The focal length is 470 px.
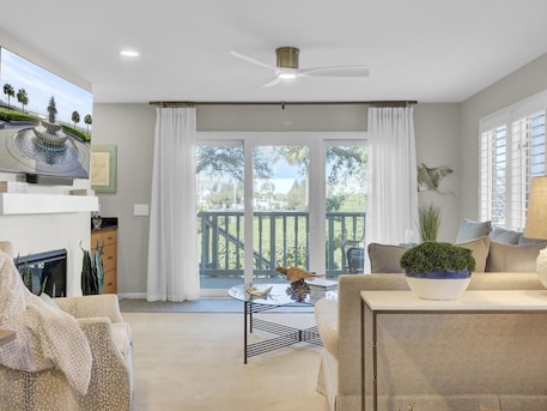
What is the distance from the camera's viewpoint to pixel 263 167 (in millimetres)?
5737

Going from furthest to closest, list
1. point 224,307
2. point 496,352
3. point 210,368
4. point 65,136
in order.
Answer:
point 224,307 > point 65,136 > point 210,368 > point 496,352

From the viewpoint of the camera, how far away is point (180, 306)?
17.4 feet

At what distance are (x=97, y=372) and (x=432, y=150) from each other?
4671mm

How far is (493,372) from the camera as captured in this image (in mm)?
2181

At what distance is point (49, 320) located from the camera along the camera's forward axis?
7.24ft

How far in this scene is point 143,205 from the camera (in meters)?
5.78

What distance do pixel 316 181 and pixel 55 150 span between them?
290 centimetres

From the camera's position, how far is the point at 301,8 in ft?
9.70

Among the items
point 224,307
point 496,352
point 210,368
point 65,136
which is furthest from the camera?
point 224,307

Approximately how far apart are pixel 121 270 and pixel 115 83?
2245mm

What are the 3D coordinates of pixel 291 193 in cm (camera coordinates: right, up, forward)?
(22, 15, 573)

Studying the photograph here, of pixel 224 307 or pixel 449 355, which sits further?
pixel 224 307

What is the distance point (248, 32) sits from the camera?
337 centimetres

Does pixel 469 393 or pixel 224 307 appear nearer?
pixel 469 393

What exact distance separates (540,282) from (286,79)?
2492 millimetres

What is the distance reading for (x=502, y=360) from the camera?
2.18 meters

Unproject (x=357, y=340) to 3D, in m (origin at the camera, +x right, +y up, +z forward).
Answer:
(0.39, -0.64, 2.21)

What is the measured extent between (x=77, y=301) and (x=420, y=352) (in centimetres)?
199

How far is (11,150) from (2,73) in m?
0.53

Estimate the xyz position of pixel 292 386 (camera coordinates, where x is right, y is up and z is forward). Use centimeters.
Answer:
(12, -113, 297)

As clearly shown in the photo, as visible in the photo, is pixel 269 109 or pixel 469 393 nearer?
pixel 469 393

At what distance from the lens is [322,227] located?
5.71m
